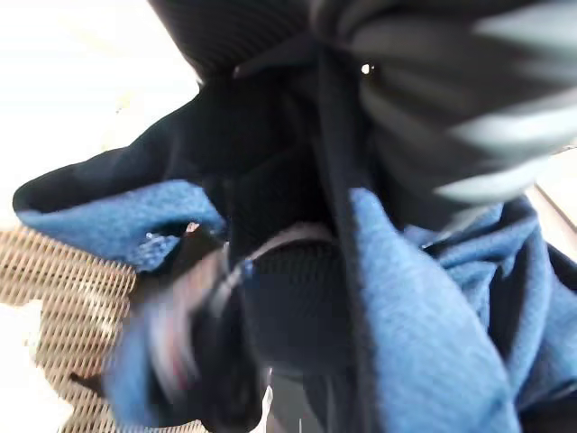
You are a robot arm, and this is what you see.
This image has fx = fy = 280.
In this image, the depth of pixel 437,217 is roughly 67 millimeters.
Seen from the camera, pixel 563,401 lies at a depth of 84 millimeters.
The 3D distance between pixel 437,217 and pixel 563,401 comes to 74 millimeters.
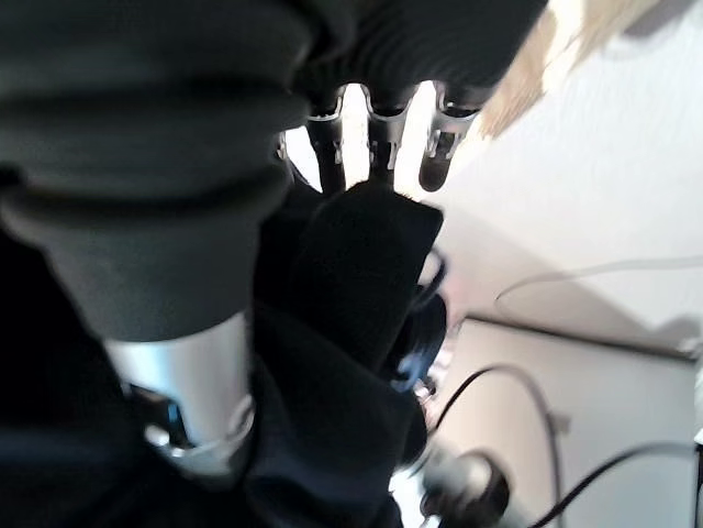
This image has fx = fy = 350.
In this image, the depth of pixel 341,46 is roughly 64 millimeters.
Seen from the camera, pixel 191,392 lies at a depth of 68 millimeters.
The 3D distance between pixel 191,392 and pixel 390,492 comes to 64 millimeters.
